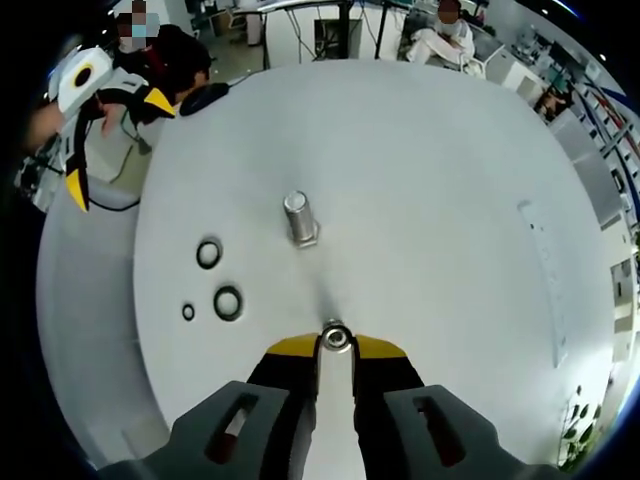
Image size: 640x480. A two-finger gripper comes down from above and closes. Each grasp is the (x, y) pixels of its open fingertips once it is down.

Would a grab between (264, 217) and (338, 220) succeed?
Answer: Yes

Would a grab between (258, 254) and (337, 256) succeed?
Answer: No

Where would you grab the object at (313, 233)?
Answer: [[276, 225], [323, 214]]

